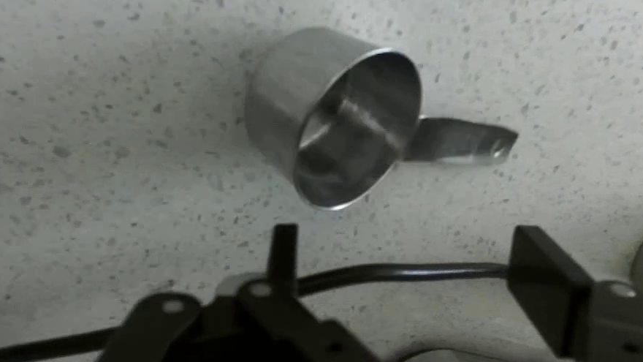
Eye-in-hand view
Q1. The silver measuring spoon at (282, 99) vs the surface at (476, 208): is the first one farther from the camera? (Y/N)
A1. N

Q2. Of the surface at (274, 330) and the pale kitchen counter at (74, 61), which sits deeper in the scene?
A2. the pale kitchen counter at (74, 61)

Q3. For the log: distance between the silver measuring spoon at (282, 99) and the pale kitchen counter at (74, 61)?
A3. 6.6 cm

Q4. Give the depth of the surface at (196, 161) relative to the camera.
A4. 19.6 cm

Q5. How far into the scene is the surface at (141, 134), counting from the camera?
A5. 18.5 cm

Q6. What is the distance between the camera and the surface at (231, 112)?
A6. 19.1 cm

